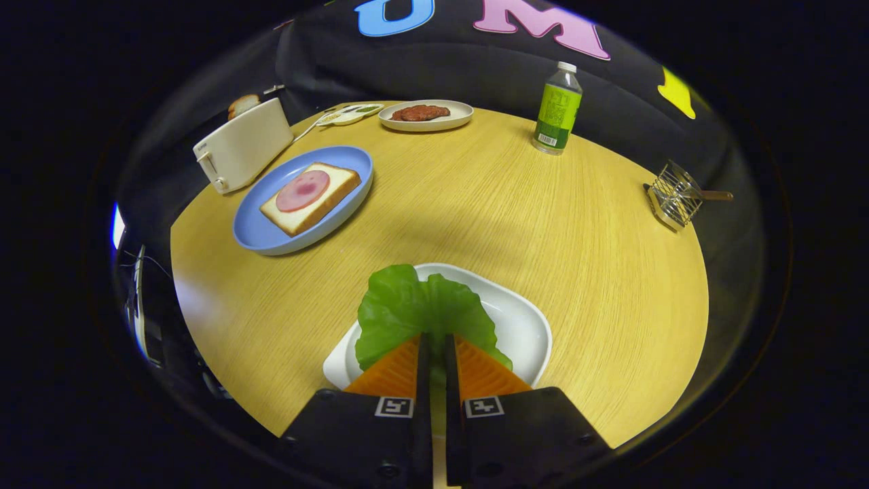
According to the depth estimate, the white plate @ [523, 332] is sixteen centimetres from the camera.
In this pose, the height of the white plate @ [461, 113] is four centimetres.
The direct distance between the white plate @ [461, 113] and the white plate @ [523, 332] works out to fifty centimetres.
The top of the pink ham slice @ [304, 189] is five centimetres above the table.
